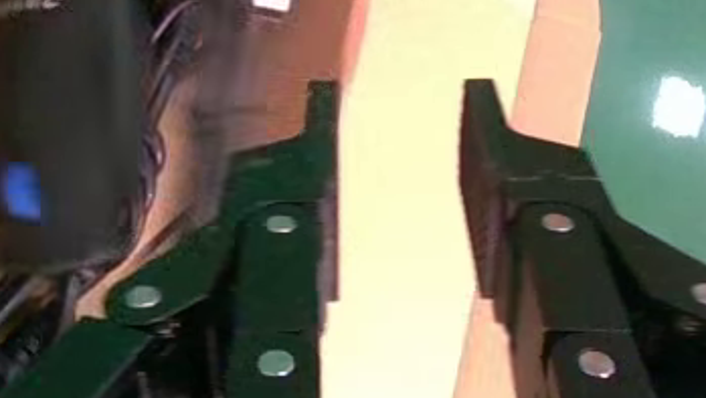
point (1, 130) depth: 25.6 centimeters
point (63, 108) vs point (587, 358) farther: Point (63, 108)
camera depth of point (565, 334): 9.1 centimeters
